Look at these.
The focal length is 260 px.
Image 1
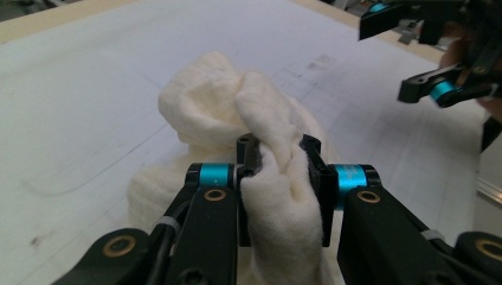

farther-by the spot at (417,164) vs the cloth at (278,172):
17.5 centimetres.
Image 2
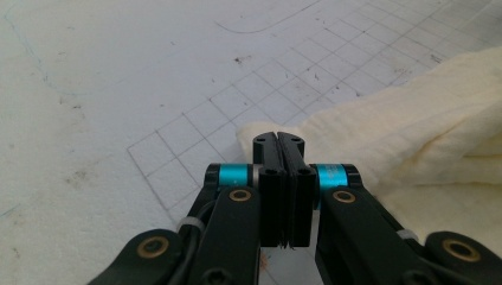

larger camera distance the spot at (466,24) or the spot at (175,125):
The spot at (466,24).
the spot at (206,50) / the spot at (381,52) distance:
13.5 centimetres.
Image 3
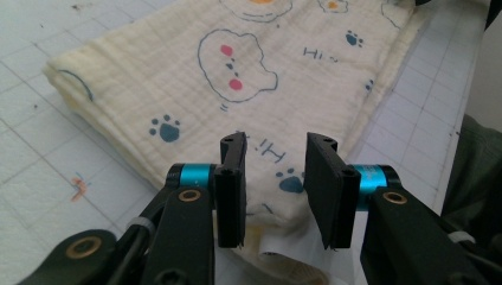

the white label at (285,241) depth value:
9.4 centimetres.
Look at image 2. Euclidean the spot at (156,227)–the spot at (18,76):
16.6 centimetres.
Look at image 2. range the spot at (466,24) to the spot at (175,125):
24.9 centimetres.
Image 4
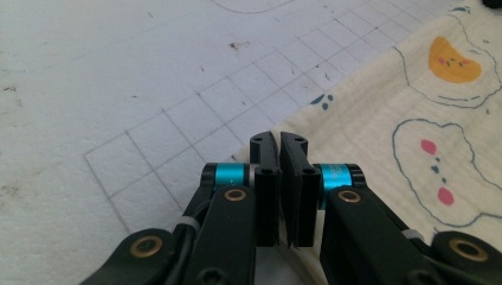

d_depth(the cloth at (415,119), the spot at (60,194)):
3.2 centimetres.
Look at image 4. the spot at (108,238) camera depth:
9.6 centimetres.
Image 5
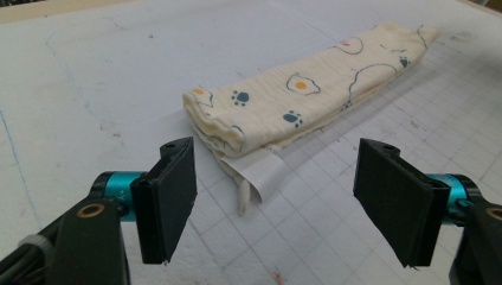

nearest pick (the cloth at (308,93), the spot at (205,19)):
The cloth at (308,93).
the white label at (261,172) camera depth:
17.0 centimetres.
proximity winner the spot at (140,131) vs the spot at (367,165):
The spot at (367,165).
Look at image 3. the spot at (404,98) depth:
18.2 centimetres.
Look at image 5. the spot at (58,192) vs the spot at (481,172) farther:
The spot at (481,172).
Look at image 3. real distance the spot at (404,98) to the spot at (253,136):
12.1 centimetres.
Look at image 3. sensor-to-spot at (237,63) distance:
16.3 centimetres.
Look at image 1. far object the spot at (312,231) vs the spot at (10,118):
The spot at (10,118).
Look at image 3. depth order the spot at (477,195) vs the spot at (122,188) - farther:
The spot at (477,195).
